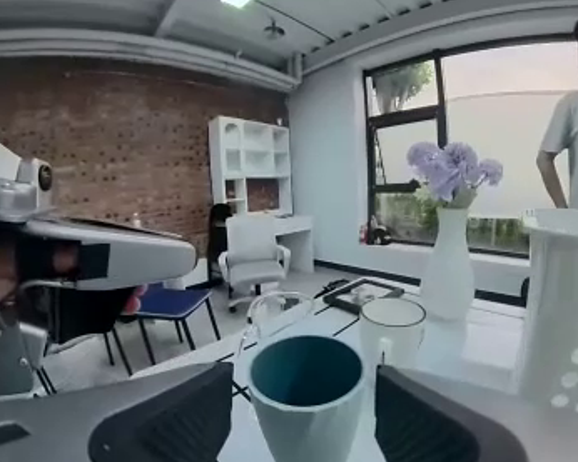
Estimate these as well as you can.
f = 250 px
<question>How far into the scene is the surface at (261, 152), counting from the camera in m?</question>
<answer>3.07 metres</answer>
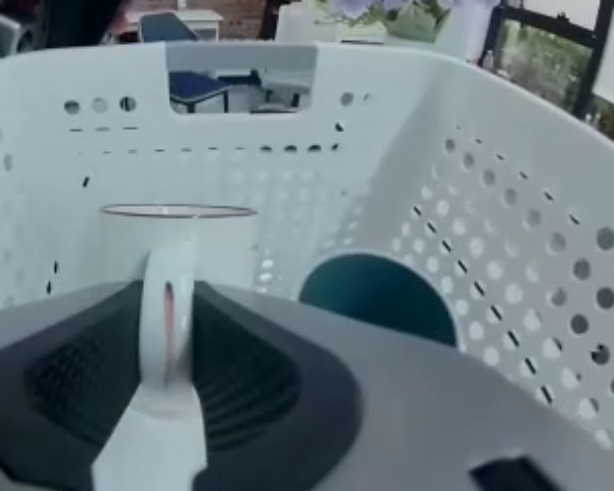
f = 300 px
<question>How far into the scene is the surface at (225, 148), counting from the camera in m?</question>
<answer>0.16 metres</answer>
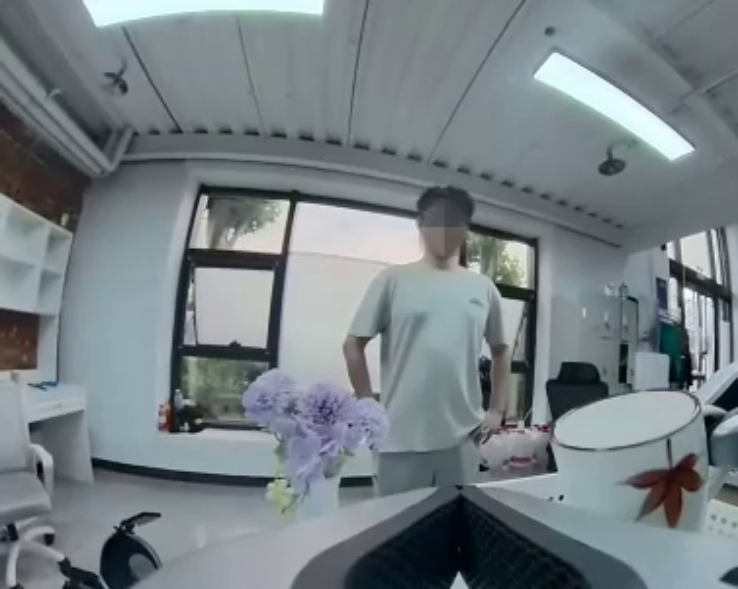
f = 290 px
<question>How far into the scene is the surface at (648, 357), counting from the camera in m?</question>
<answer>2.10 metres</answer>
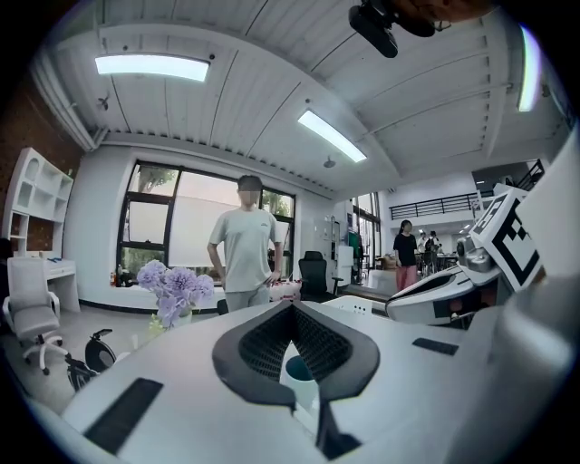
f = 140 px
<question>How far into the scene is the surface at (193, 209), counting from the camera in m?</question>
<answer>2.21 metres</answer>
